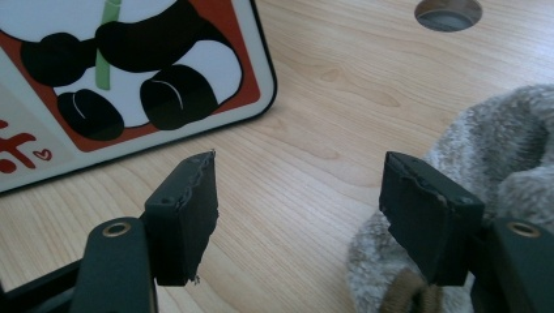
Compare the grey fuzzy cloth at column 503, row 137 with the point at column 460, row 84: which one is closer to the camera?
The grey fuzzy cloth at column 503, row 137.

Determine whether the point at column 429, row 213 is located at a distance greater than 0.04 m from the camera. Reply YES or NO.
YES.

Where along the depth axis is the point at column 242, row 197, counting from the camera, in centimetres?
19.0 cm.

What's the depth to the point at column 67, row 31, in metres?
0.164 m.

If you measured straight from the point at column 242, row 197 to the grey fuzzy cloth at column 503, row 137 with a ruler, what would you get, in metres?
0.143 m.

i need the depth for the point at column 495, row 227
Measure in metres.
0.062 m.

